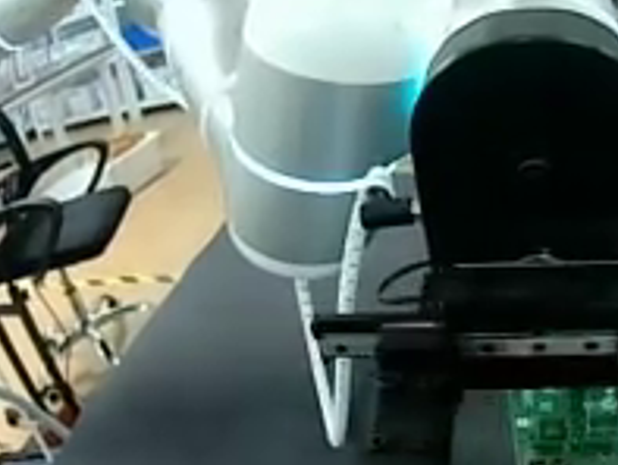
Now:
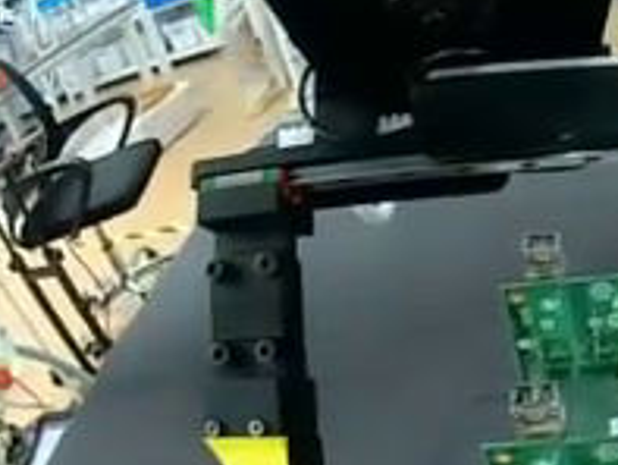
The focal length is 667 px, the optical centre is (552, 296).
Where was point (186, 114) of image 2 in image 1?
[154, 164]
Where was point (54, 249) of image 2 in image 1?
[20, 288]
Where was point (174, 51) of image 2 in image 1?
[144, 99]
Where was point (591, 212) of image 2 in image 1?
hidden
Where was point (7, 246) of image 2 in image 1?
out of view
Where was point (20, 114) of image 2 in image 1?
out of view
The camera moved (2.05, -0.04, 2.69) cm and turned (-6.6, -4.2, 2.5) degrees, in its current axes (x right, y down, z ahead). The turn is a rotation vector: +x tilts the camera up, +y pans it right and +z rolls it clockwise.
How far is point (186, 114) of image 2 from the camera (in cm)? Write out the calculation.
In image 1: (154, 164)
Lens distortion: too large to triangulate
Estimated depth: about 307.5 cm
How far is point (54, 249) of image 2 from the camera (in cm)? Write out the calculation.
In image 1: (20, 288)
Lens distortion: too large to triangulate
Estimated depth: about 136.9 cm
